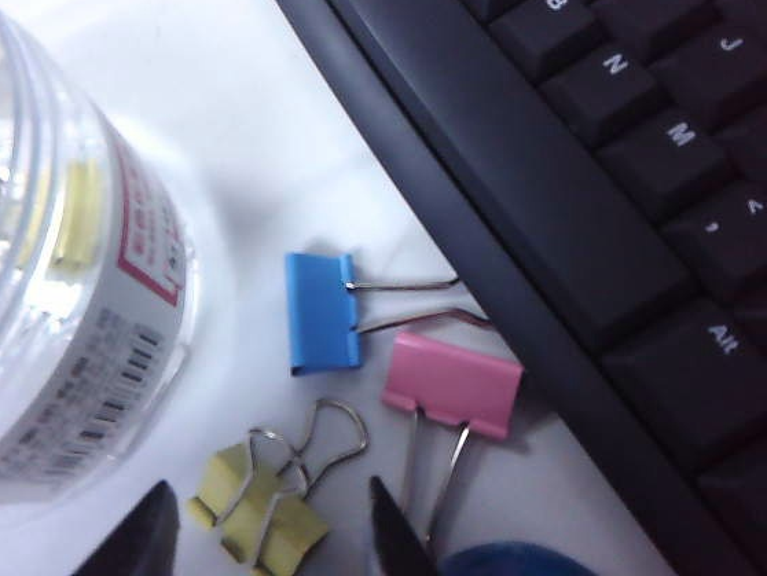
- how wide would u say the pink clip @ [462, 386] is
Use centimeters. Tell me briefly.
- About 1.5 cm across.
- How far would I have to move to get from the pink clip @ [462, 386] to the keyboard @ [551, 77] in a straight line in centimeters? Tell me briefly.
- Straight line: 6.7 cm.
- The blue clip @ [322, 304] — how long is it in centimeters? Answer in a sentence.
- I'd put the blue clip @ [322, 304] at 2.6 cm.
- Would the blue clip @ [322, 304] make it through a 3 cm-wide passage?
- yes
